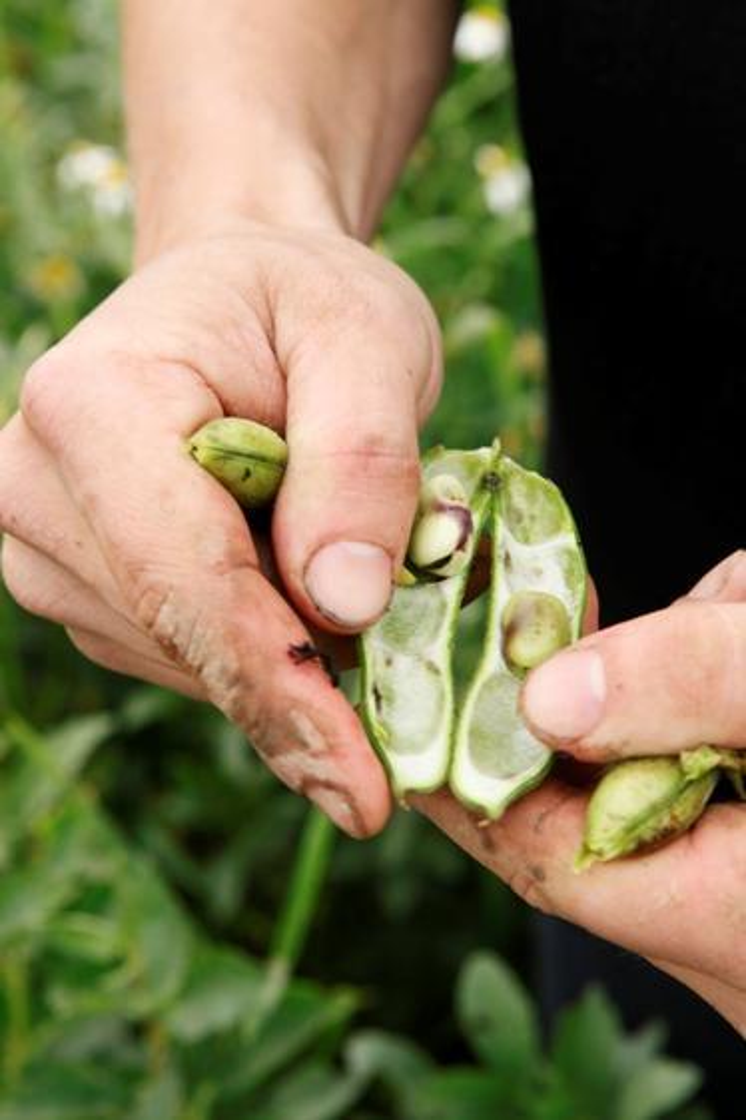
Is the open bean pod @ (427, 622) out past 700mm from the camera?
no
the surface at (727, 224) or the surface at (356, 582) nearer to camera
the surface at (356, 582)
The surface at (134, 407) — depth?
409mm
